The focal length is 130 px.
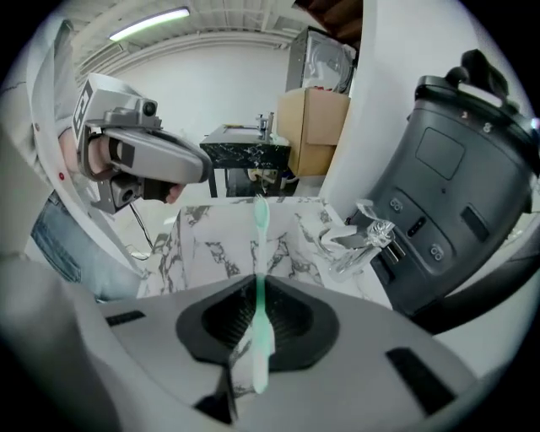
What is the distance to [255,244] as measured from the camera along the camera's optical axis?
435 millimetres

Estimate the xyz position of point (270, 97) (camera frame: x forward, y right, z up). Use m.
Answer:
(2.126, 0.153, 2.529)

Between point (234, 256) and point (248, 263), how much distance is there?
0.160ft

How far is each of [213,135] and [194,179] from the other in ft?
2.87

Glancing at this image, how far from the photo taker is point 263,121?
3.247 ft

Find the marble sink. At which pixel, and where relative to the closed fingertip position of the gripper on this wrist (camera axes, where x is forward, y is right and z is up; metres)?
[279,233], offset (0.332, 0.064, -0.008)

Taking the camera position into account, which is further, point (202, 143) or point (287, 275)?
point (202, 143)

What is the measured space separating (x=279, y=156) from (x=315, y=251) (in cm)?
58.5

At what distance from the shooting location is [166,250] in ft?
0.70

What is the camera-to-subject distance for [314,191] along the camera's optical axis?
1.04 m

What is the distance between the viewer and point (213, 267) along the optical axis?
13.96 inches

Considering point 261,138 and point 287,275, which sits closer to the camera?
point 287,275

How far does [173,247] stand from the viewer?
241 mm

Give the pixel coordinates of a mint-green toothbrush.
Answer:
(260, 254)

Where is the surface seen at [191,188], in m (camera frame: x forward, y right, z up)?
(1.753, -1.075, 0.414)

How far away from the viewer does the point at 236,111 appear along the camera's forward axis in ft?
7.37

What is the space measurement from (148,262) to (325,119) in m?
0.79

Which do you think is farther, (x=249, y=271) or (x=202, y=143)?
(x=202, y=143)

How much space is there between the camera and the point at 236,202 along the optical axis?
0.33m
